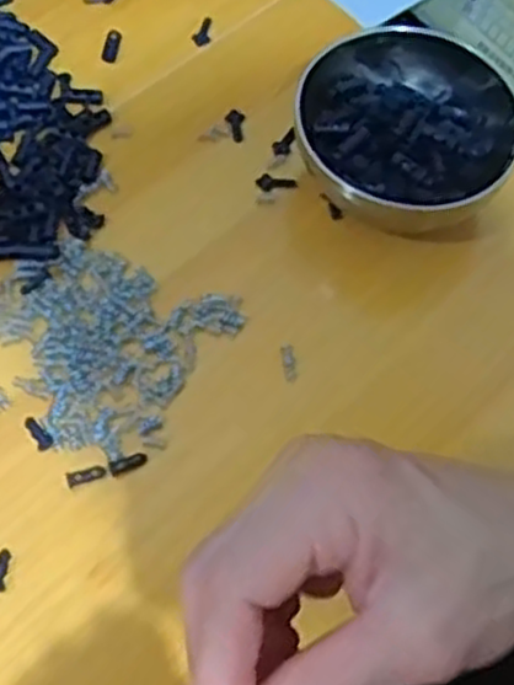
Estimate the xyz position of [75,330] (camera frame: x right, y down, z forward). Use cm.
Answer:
(-8.6, -0.6, 44.3)

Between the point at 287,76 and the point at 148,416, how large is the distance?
21.3cm

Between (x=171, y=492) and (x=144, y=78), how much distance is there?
239mm

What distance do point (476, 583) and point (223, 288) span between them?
0.813ft

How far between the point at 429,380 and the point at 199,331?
0.112 metres

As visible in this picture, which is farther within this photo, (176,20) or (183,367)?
(176,20)

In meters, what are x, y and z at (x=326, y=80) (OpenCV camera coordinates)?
(0.037, -0.137, 0.477)

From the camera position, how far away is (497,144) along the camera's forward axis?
18.33 inches

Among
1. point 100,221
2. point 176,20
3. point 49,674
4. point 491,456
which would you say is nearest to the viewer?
point 49,674

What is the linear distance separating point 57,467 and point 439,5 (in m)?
0.890

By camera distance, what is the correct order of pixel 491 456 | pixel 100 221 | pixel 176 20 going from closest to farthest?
1. pixel 491 456
2. pixel 100 221
3. pixel 176 20

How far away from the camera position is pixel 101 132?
496mm

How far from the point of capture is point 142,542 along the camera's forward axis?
0.404 meters

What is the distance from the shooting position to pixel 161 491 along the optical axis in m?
0.414

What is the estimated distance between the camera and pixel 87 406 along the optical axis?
16.85 inches

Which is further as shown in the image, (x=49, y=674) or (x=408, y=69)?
(x=408, y=69)

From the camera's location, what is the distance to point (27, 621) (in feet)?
1.284

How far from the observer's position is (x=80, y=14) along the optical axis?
53.7cm

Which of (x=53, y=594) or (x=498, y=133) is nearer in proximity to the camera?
(x=53, y=594)

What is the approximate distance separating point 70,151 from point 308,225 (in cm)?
13.1

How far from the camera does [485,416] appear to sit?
429mm

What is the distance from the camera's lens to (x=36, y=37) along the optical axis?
522mm

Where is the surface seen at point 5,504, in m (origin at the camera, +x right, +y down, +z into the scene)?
(-0.109, 0.070, 0.409)
